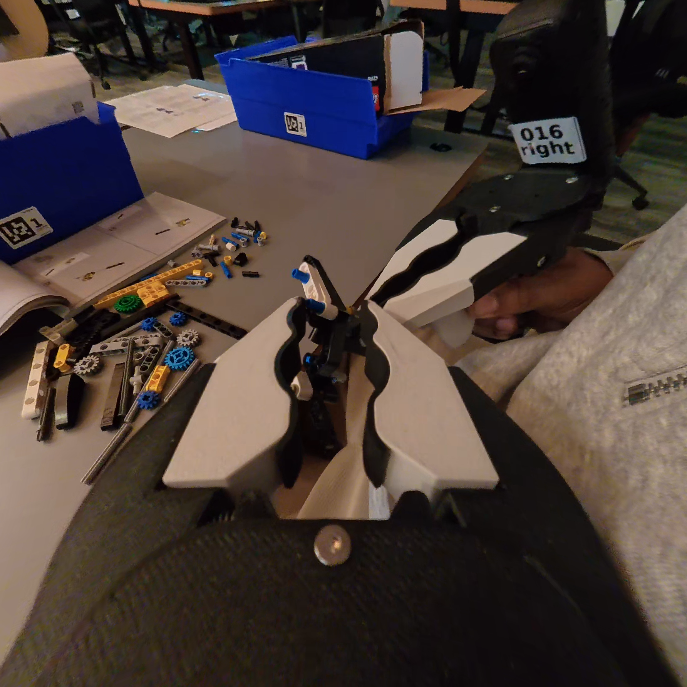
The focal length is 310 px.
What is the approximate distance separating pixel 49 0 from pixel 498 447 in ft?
15.622

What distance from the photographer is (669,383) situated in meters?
0.102

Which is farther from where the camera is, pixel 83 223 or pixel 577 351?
pixel 83 223

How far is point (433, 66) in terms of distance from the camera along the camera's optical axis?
3083mm

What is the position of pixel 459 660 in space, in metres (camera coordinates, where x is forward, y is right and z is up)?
(0.041, 0.015, -0.040)

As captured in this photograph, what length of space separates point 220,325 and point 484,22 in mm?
1711

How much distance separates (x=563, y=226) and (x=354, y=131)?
0.399m

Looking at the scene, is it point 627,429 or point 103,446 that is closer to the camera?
point 627,429

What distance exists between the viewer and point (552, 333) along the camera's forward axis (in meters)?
0.184

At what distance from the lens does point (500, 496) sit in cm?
6.3

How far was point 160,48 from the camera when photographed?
3856 mm

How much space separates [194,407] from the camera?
3.13 inches

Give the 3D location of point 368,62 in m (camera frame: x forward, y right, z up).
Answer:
(0.418, 0.034, 0.392)

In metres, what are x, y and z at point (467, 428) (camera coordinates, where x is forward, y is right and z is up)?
(0.076, 0.030, -0.020)

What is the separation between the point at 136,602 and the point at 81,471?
21.0 cm

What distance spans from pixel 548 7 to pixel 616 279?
0.129 m

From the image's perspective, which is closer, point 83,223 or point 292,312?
point 292,312

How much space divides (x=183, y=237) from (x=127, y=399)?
0.655 ft

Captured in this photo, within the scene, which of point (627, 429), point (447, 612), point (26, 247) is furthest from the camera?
point (26, 247)

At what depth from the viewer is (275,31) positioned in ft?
6.922

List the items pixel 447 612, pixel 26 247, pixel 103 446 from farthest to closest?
pixel 26 247 → pixel 103 446 → pixel 447 612

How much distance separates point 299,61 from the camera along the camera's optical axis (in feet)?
1.508

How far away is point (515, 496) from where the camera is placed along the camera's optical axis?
0.063 metres
